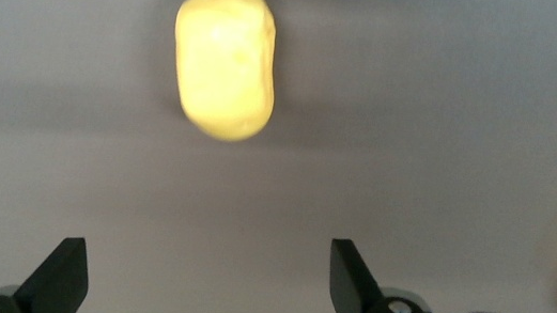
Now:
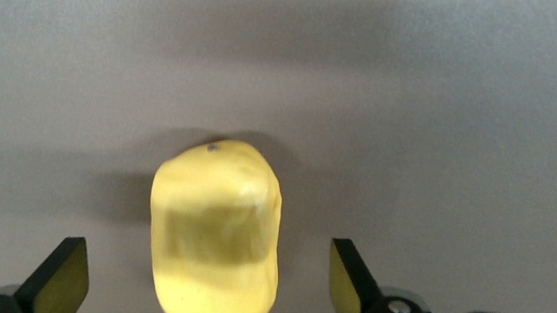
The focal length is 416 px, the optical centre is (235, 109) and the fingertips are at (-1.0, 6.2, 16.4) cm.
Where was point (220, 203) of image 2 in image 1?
[228, 23]
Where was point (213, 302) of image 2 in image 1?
[223, 103]
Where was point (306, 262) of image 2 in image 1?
[298, 93]
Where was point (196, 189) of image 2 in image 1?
[209, 13]
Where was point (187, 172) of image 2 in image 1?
[203, 1]
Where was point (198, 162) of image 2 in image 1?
out of view
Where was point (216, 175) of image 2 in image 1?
[224, 2]
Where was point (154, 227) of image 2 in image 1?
[179, 47]
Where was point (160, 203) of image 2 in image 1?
[183, 26]
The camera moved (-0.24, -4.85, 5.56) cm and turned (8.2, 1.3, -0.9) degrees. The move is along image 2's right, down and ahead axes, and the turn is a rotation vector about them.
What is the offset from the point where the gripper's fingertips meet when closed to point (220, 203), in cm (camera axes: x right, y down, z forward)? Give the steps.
In image 1: (228, 23)
Lens distortion: small
Corrected for the turn = (228, 23) rotated by (-8.2, -1.3, 0.9) degrees = (220, 83)
Parallax in y = 83 − 203 = -120 px
Pixels from centre = 83 − 109 = -26 px
Depth = (focal length × move down − pixels from centre × move ahead) ÷ parallax = (416 × (-4.85) − (-26) × 5.56) ÷ (-120) = (-2017.6 − (-144.56)) ÷ (-120) = -1873.04 ÷ (-120) = 15.6 cm
Right of the camera = (x − centre x) × depth ÷ focal length = (220 − 235) × 15.6 ÷ 416 = -0.6 cm
Down from the camera = (y − centre y) × depth ÷ focal length = (203 − 109) × 15.6 ÷ 416 = 3.5 cm
From the fingertips = (right, down, depth) − fingertips = (-0.6, 3.5, 15.6) − (-1.0, 6.2, 16.4) = (0.4, -2.7, -0.8) cm
Would the fingertips close on that exact spot? no
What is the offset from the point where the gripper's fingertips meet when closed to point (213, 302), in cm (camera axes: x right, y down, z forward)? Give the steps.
In image 1: (223, 103)
Lens distortion: small
Corrected for the turn = (223, 103) rotated by (-8.2, -1.3, 0.9) degrees = (213, 163)
Parallax in y = 163 − 302 = -139 px
Pixels from centre = 163 − 109 = 54 px
Depth = (focal length × move down − pixels from centre × move ahead) ÷ parallax = (416 × (-4.85) − 54 × 5.56) ÷ (-139) = (-2017.6 − 300.24) ÷ (-139) = -2317.84 ÷ (-139) = 16.7 cm
Right of the camera = (x − centre x) × depth ÷ focal length = (213 − 235) × 16.7 ÷ 416 = -0.9 cm
Down from the camera = (y − centre y) × depth ÷ focal length = (302 − 109) × 16.7 ÷ 416 = 7.7 cm
From the fingertips = (right, down, depth) − fingertips = (-0.9, 7.7, 16.7) − (-1.0, 6.2, 16.4) = (0.1, 1.5, 0.3) cm
Would the fingertips close on that exact spot? maybe
